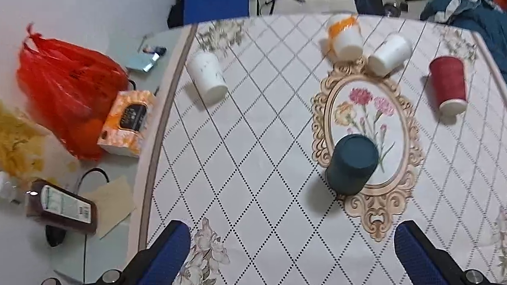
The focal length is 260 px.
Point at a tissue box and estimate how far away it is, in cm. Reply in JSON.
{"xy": [126, 125], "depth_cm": 43.3}
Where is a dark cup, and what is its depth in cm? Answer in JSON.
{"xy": [355, 159], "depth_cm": 33.2}
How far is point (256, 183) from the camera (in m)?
0.431
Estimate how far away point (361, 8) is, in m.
1.473
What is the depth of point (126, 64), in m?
0.566
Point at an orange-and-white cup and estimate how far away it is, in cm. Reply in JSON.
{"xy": [345, 38], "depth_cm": 48.8}
